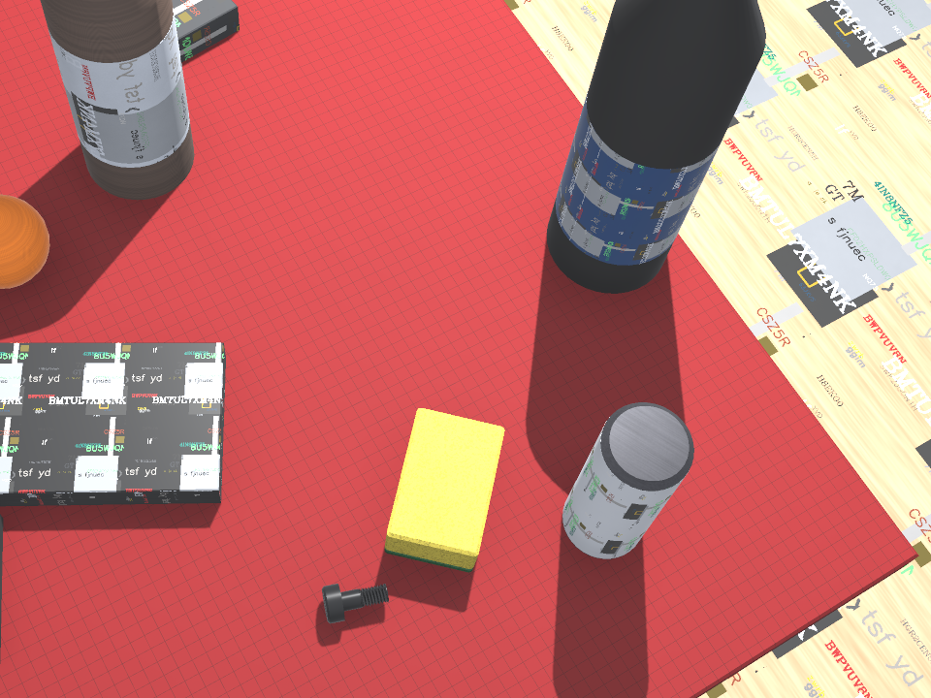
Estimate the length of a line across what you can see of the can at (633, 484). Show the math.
Physical size ≈ 5.0 cm
Edge pixels: (587, 461), (666, 501)
Apparent size = √((666 - 587)² + (501 - 461)²) = 89 px
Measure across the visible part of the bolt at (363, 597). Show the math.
Physical size ≈ 3.9 cm
Edge pixels: (324, 605), (386, 593)
Apparent size = √((386 - 324)² + (605 - 593)²) = 63 px
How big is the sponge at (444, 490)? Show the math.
Physical size ≈ 9.3 cm
Edge pixels: (428, 563), (462, 417)
Apparent size = √((462 - 428)² + (563 - 417)²) = 150 px
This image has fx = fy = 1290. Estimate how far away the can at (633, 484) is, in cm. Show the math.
Depth = focal length × physical size / apparent size = 1290 × 5.0 / 89 = 72.5 cm
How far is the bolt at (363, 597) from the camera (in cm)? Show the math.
Depth = focal length × physical size / apparent size = 1290 × 3.9 / 63 = 79.9 cm
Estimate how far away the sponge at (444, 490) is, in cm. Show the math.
Depth = focal length × physical size / apparent size = 1290 × 9.3 / 150 = 80.0 cm
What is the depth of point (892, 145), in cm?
176.6
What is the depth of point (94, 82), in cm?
78.9
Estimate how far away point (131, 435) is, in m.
0.800
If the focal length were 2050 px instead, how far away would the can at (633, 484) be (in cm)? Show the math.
Depth = focal length × physical size / apparent size = 2050 × 5.0 / 89 = 115.2 cm
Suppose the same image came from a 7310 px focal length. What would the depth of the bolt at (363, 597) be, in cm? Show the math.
Depth = focal length × physical size / apparent size = 7310 × 3.9 / 63 = 452.5 cm
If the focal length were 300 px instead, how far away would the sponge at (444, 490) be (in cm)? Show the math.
Depth = focal length × physical size / apparent size = 300 × 9.3 / 150 = 18.6 cm
